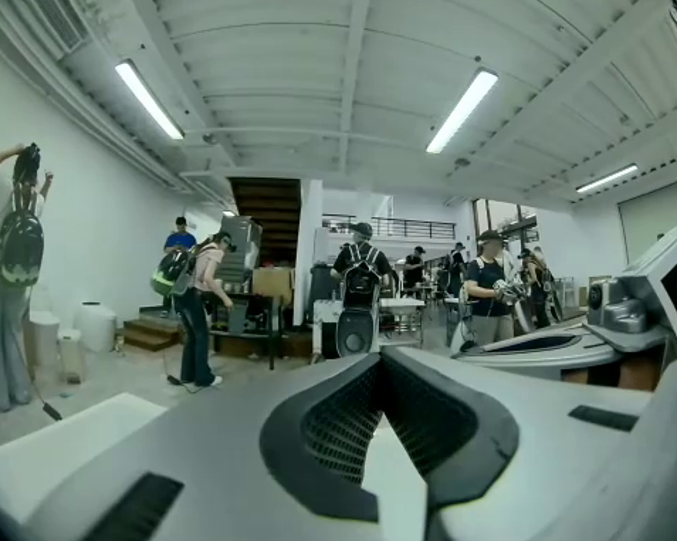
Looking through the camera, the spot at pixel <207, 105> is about 1.9 meters away.
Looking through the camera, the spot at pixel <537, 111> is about 1.2 meters away.
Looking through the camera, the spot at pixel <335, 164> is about 3.0 meters away.
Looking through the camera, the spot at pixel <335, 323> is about 2.5 meters away.
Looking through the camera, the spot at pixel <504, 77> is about 1.1 meters away.
